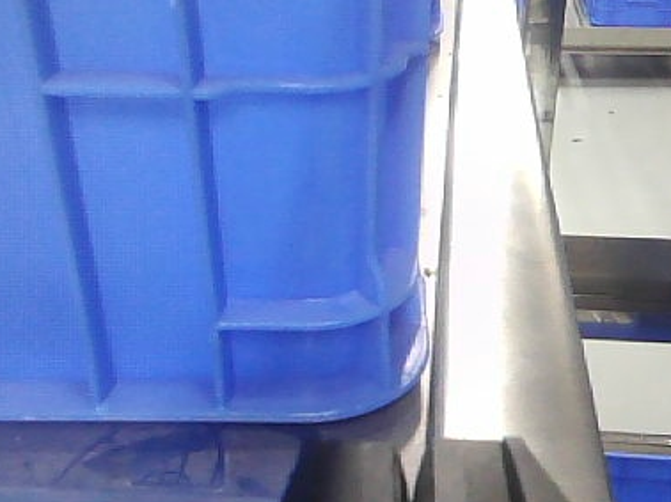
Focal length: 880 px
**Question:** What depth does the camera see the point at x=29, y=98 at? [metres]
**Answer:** approx. 0.191 metres

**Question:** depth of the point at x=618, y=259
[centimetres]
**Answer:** approx. 88.7 centimetres

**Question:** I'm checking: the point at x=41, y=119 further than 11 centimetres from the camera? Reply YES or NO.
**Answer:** YES

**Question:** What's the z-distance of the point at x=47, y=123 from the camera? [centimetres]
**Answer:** approx. 19.4 centimetres

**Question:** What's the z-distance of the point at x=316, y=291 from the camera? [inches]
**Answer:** approx. 8.8 inches

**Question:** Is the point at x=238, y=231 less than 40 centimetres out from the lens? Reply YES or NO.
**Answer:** YES

